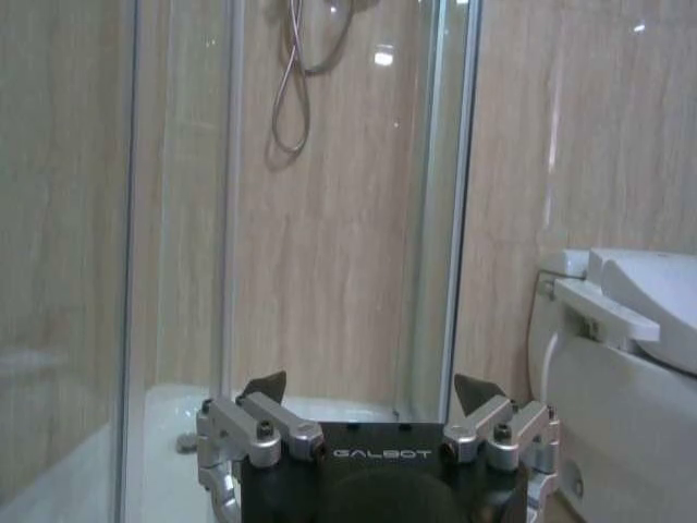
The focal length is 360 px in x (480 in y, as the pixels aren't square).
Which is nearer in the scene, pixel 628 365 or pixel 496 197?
pixel 628 365

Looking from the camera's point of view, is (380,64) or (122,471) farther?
(380,64)

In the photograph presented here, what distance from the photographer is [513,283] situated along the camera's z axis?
1.176 m

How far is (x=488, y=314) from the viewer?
3.859 feet

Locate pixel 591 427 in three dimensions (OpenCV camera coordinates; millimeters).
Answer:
(601, 302, 894)

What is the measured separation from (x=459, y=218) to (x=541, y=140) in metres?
0.640

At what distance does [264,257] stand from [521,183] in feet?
2.784

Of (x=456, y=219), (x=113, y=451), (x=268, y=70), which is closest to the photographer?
(x=113, y=451)

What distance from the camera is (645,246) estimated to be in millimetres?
1184

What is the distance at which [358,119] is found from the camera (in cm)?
112.3

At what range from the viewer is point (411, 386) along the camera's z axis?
109.8 cm

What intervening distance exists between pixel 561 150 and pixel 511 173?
0.580 feet

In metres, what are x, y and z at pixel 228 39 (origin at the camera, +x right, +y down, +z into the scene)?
(-0.131, -0.180, 0.375)

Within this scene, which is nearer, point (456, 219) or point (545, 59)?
point (456, 219)

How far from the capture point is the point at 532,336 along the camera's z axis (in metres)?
1.142

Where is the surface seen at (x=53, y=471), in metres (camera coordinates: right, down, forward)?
(-0.306, 0.156, 0.365)

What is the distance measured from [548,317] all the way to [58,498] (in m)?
1.107

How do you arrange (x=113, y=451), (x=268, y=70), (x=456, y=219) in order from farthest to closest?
(x=268, y=70), (x=456, y=219), (x=113, y=451)

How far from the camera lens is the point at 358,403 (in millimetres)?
1142

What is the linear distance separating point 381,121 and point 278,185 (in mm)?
359

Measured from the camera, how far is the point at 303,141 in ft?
3.656

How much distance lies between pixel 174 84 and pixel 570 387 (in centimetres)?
103.3

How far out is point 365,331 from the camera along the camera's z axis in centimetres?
114.2
